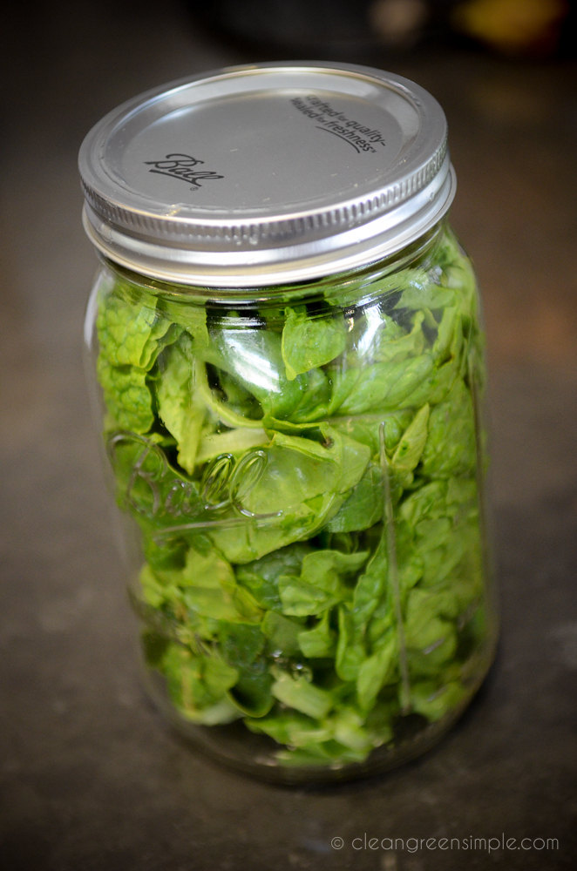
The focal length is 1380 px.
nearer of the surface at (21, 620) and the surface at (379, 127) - The surface at (379, 127)
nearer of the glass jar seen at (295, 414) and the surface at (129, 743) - The glass jar seen at (295, 414)
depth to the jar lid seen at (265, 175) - 34 cm
